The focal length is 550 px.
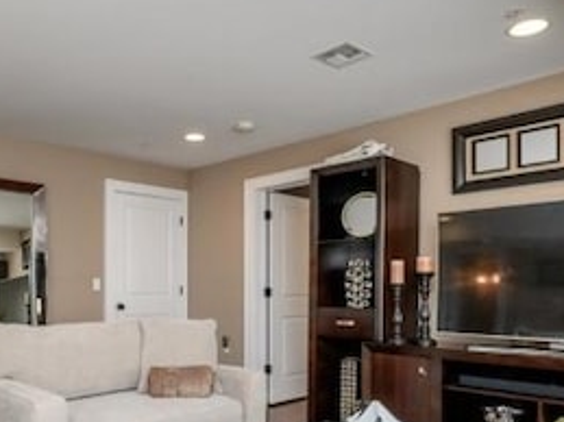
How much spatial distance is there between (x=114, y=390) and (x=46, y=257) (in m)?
1.87

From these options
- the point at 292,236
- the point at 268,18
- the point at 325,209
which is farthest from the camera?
the point at 292,236

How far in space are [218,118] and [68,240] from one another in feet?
5.58

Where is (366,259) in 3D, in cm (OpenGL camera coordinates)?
(57, -37, -391)

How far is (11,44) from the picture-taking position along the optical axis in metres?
2.76

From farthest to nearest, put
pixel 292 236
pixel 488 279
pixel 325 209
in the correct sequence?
pixel 292 236 > pixel 325 209 > pixel 488 279

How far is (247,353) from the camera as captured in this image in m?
4.74

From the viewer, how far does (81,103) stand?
142 inches

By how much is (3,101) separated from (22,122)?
0.47 m

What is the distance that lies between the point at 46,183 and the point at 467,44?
3.27 meters

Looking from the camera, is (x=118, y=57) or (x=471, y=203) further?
(x=471, y=203)

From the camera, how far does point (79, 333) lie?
111 inches

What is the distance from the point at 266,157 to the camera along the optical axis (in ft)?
16.1

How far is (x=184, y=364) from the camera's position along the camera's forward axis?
3.08 m

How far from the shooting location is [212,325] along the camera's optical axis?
330 cm

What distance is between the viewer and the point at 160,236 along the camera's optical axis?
17.0ft

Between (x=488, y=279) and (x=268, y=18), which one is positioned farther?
(x=488, y=279)

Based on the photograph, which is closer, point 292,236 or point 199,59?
point 199,59

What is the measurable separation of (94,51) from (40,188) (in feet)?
6.35

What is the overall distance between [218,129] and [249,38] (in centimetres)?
149

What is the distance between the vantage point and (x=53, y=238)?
4.42 meters

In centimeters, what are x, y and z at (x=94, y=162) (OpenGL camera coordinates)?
(-168, 41, -480)

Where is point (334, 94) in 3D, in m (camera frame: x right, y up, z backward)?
(0.30, 0.70, -3.66)
